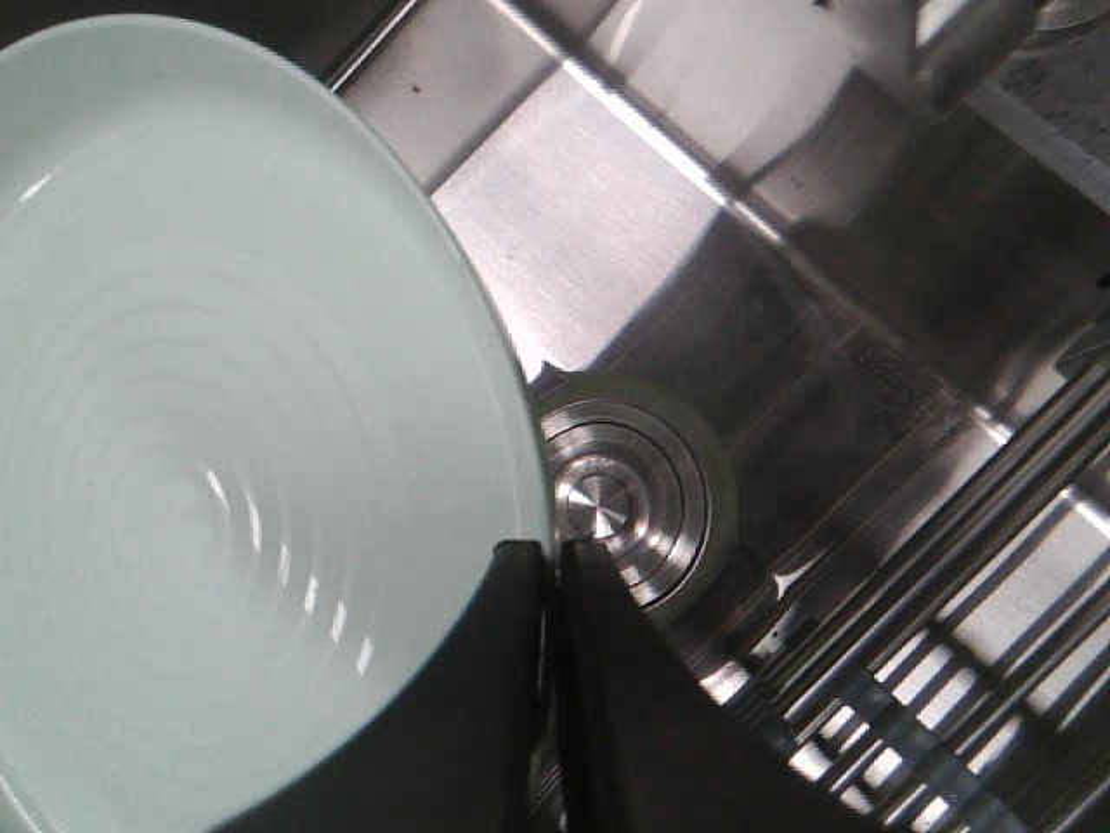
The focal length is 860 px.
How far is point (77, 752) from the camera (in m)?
0.169
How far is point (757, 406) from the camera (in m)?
0.433
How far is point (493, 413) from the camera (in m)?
0.133
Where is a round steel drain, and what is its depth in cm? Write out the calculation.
Location: (642, 481)
Opposite edges: (542, 405), (721, 553)
Span in the image = sqrt((721 - 542)**2 + (553 - 405)**2) = 232 px
Real span ~ 12.0 cm
Distance from the camera = focal length * real span / span in the image = 860 * 12.0 / 232 = 44.5 cm
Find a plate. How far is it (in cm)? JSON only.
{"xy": [271, 459], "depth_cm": 15.0}
